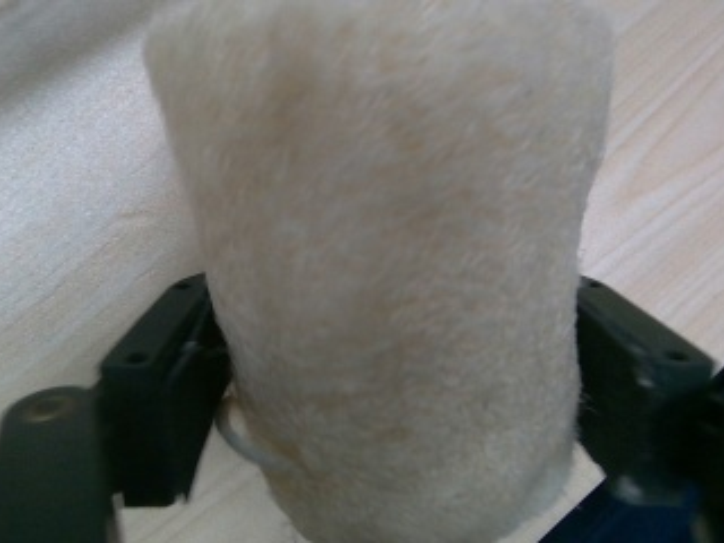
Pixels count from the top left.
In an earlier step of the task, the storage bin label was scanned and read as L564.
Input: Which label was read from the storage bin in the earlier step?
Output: The storage bin label was read as L564.
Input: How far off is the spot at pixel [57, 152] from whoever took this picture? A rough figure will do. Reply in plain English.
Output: Estimated at 4 inches.
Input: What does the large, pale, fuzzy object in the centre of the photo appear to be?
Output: It appears to be a loofah-like bath sponge.
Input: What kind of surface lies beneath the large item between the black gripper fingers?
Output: A light wood-grained surface.
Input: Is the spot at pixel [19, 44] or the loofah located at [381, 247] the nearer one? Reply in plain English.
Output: The loofah located at [381, 247], I think.
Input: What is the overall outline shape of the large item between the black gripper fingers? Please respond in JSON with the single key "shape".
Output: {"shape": "tapered rectangle with rounded corners"}
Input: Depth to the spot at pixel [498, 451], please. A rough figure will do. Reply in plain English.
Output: The camera is 3 inches from the spot at pixel [498, 451].
